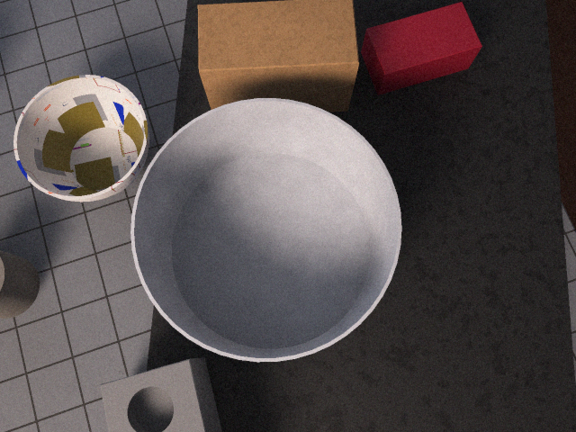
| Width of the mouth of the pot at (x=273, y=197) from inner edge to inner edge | 14.4 cm |
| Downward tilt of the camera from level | 76 deg |
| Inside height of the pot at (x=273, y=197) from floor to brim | 7.3 cm |
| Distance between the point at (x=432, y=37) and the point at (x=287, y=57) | 11.4 cm |
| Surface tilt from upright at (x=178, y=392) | 90 deg |
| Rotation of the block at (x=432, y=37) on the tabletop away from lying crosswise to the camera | 18 deg |
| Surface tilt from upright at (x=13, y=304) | 0 deg |
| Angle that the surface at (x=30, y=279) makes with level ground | 90 deg |
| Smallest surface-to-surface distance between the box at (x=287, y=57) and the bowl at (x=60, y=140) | 4.2 cm |
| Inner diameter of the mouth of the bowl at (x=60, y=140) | 8.2 cm |
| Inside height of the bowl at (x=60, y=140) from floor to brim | 4.4 cm |
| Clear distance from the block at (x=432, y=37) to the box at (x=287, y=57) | 1.4 cm |
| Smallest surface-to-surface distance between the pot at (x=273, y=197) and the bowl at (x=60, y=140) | 2.3 cm |
